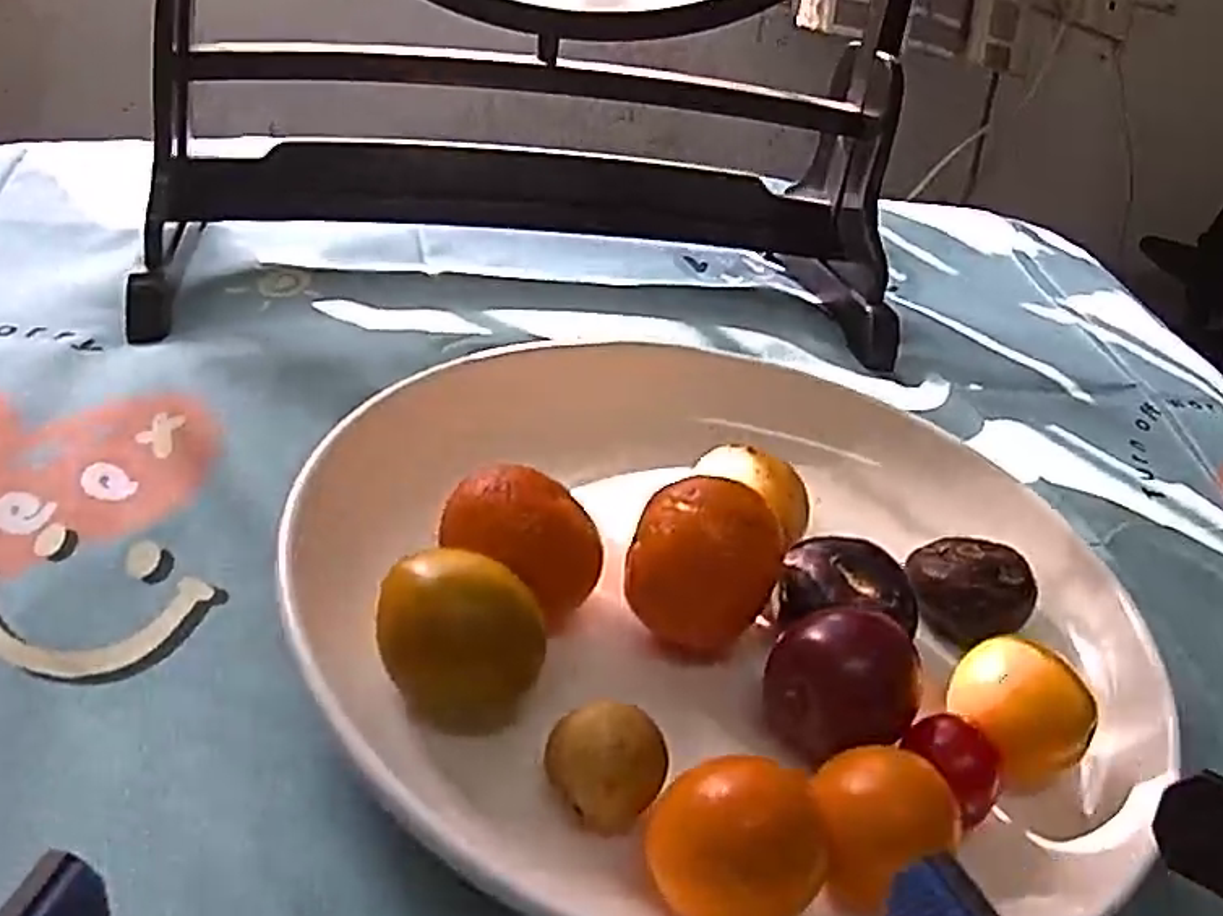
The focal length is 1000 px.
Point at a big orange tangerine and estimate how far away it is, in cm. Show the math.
Pixel: (732, 834)
Edges: (649, 876), (821, 821)
Span in pixels = sqrt((821 - 649)^2 + (876 - 821)^2) = 181 px
Real span ≈ 3.6 cm
Distance from the camera = focal length * real span / span in pixels = 1000 * 3.6 / 181 = 19.9 cm
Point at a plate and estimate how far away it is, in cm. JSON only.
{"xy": [623, 415], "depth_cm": 34.9}
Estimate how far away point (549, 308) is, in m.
0.430
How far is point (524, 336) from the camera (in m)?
0.397
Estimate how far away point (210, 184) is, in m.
0.422
